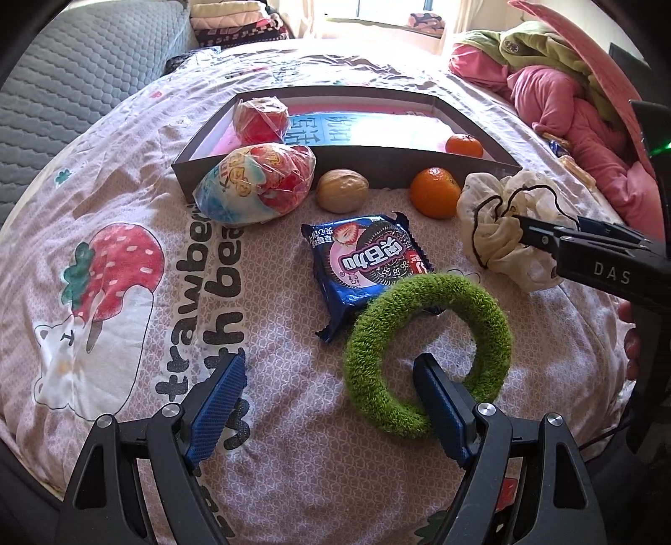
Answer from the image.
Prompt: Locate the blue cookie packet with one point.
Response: x=365, y=268

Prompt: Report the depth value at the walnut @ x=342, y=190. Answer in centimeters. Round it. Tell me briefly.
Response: From the viewpoint of this photo, the walnut @ x=342, y=190 is 15 cm away.

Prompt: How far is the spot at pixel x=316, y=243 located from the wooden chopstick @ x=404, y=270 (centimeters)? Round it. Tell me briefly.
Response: I don't see any wooden chopstick in this image.

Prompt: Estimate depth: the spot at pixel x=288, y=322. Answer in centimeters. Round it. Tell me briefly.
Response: The z-distance from the camera to the spot at pixel x=288, y=322 is 13 cm.

